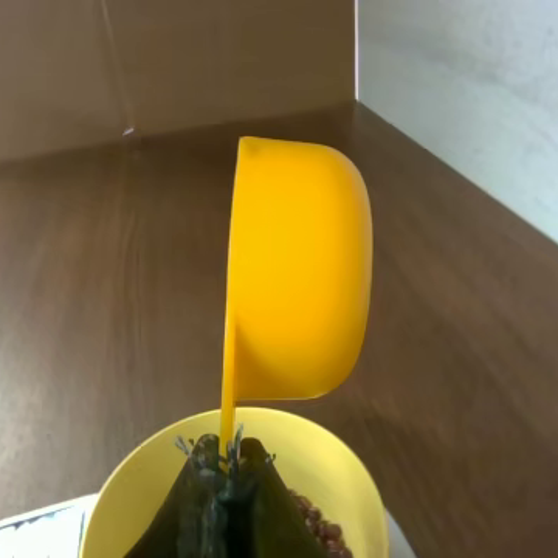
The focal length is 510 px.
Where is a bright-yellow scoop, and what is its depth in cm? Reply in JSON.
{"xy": [299, 222], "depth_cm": 10.2}
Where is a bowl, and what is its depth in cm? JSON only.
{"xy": [321, 470], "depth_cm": 23.3}
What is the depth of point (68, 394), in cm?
38.9
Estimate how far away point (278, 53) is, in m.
0.86
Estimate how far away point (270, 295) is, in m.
0.10
